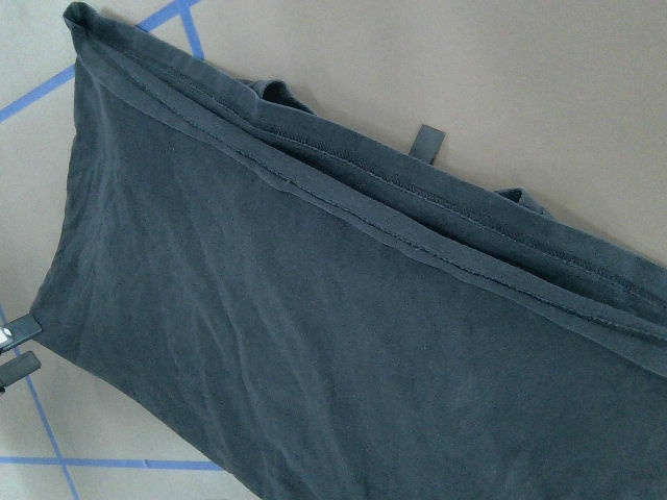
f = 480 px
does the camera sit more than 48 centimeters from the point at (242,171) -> no
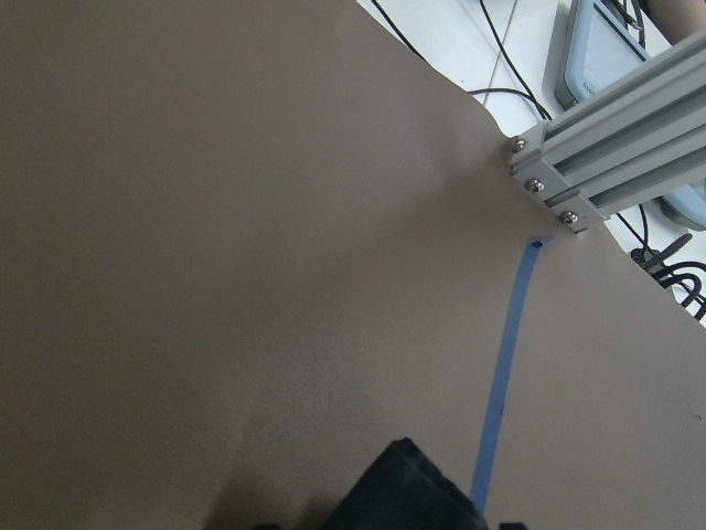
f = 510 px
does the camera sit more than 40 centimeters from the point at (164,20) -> no
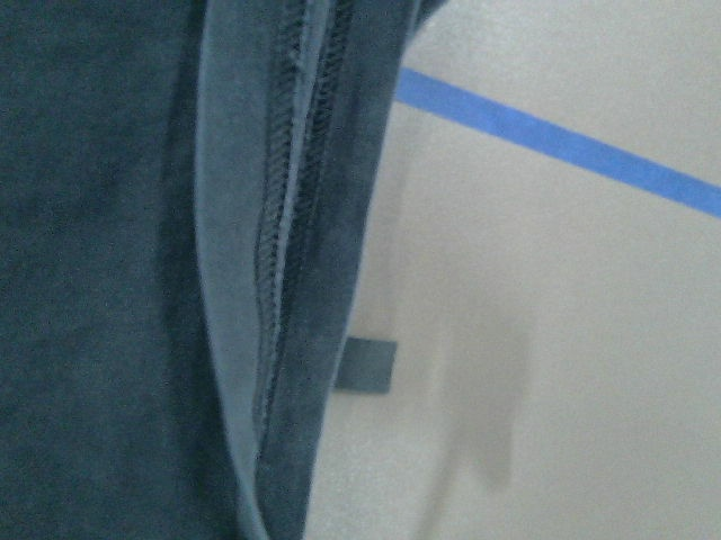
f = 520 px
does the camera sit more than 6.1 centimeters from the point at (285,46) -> yes
